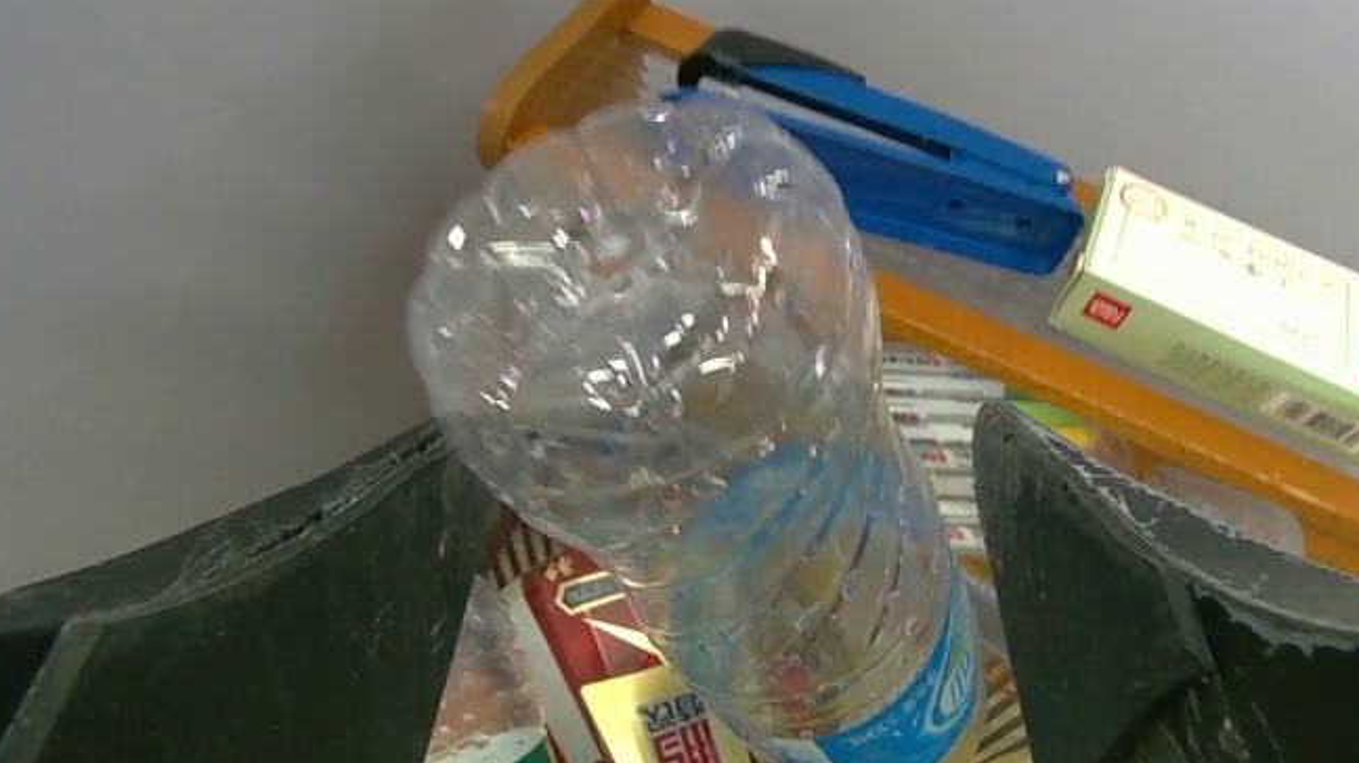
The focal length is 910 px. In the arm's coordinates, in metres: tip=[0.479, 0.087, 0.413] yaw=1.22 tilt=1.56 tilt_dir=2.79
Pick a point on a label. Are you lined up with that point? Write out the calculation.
Label: at (904, 726)
Going straight down, the gripper lands at: (669, 642)
Gap right in the image ≈ 0.037 m
Gap up in the image ≈ -0.035 m
Image right, in the arm's axes = (cos(yaw), sin(yaw)) = (cos(1.22), sin(1.22)) = (0.344, 0.939)
Image up, in the arm's axes = (-sin(yaw), cos(yaw)) = (-0.939, 0.344)
Move = gap right · image right + gap up · image up = 0.037 · (0.344, 0.939) + (-0.035) · (-0.939, 0.344) = (0.046, 0.023) m
Target = tip + move = (0.479, 0.087) + (0.046, 0.023) = (0.525, 0.110) m
Distance to move = √(0.046² + 0.023²) = 0.051 m
Lined up (within 0.02 m)? 0.051 ≥ 0.02, so no
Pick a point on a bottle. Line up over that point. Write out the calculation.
Bottle: at (644, 338)
Going straight down, the gripper lands at: (669, 642)
Gap right in the image ≈ -0.016 m
Gap up in the image ≈ -0.018 m (measured parallel to the ground, though from here the point appears above the landing spot)
Image right, in the arm's axes = (cos(yaw), sin(yaw)) = (cos(1.22), sin(1.22)) = (0.344, 0.939)
Image up, in the arm's axes = (-sin(yaw), cos(yaw)) = (-0.939, 0.344)
Move = gap right · image right + gap up · image up = -0.016 · (0.344, 0.939) + (-0.018) · (-0.939, 0.344) = (0.011, -0.021) m
Target = tip + move = (0.479, 0.087) + (0.011, -0.021) = (0.490, 0.066) m
Distance to move = √(0.011² + (-0.021)²) = 0.024 m
Already lined up (within 0.02 m)? 0.024 ≥ 0.02, so no
